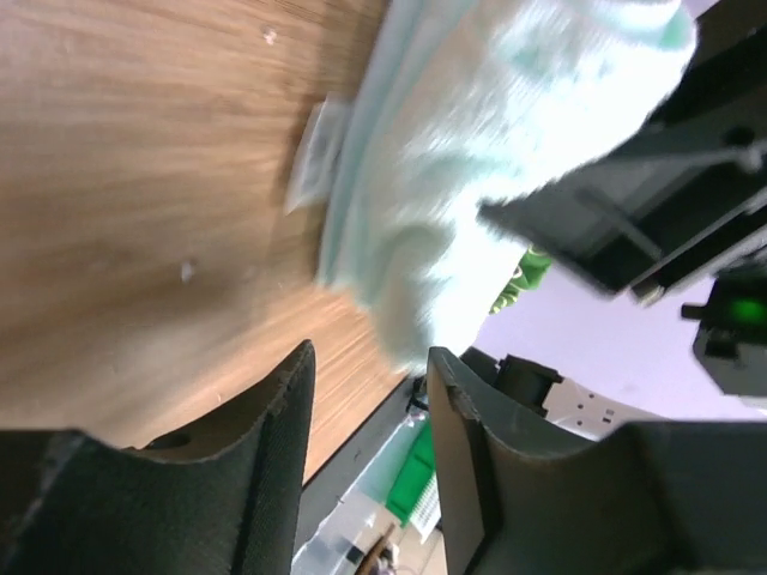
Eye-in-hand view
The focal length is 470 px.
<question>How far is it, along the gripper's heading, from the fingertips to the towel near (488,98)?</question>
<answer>Still 3.1 cm.</answer>
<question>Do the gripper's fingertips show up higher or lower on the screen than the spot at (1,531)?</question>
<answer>In the image, the gripper's fingertips appear higher than the spot at (1,531).</answer>
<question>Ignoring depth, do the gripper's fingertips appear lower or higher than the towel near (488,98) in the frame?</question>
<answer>The gripper's fingertips are lower in the frame.</answer>
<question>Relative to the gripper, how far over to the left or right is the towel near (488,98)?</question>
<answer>From here, 3.0 cm right.</answer>
